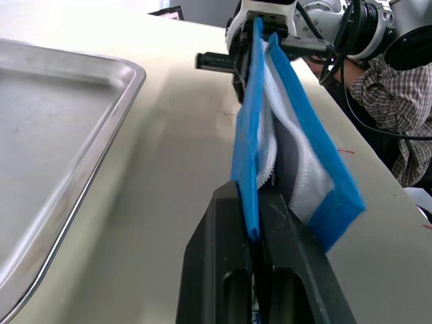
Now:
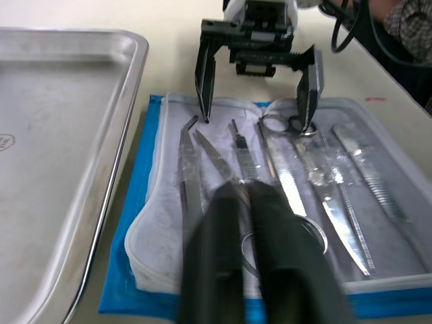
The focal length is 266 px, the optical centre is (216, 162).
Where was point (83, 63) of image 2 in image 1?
[80, 82]
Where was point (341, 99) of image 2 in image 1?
hidden
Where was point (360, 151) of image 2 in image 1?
hidden
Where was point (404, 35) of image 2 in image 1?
[366, 100]
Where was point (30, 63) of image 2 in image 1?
[29, 75]
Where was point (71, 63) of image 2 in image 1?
[69, 80]
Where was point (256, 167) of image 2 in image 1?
hidden
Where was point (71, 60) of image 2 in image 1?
[69, 78]
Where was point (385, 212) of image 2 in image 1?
hidden
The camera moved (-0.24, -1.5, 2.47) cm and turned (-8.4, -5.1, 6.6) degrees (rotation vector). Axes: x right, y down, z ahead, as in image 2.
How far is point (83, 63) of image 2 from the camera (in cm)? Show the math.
Same point in image 1: (80, 82)
Lens distortion: small
With the camera's turn undone = (80, 82) rotated by (8.4, 5.1, -6.6) degrees = (92, 57)
Disparity in x = 92 - 83 = 9 px, too small to triangulate
Depth by eye: about 28.5 cm
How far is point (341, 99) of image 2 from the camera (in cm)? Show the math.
Same point in image 1: hidden, so can't triangulate
Depth by eye: about 24.0 cm
